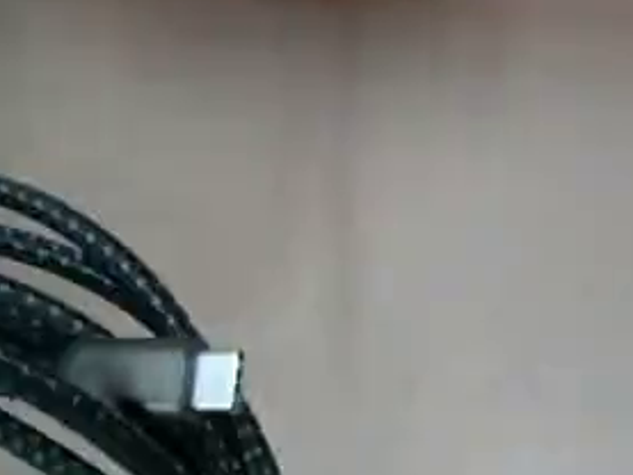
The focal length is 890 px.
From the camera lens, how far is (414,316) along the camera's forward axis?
34.6cm

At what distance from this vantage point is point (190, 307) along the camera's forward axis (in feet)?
1.18

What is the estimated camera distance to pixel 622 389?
0.34m

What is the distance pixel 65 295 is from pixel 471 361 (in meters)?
0.16

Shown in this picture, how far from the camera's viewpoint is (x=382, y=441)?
0.35m

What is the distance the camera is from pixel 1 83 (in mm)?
363

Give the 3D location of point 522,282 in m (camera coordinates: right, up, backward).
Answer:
(0.079, -0.018, -0.339)

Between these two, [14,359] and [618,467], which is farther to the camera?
[618,467]

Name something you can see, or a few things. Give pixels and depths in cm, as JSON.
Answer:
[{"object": "metal plug", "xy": [183, 375], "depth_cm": 13.8}]

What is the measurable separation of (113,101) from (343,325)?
0.13 meters

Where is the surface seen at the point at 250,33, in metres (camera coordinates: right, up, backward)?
(-0.025, 0.076, -0.346)

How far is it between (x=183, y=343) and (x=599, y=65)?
0.780 feet

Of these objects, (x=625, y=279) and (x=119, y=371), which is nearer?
(x=119, y=371)

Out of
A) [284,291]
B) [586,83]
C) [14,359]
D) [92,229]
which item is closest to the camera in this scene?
[14,359]

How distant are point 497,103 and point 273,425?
6.03 inches

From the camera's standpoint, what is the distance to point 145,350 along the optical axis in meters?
0.14

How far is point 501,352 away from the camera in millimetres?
342

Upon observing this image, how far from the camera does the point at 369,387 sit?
35.0 cm
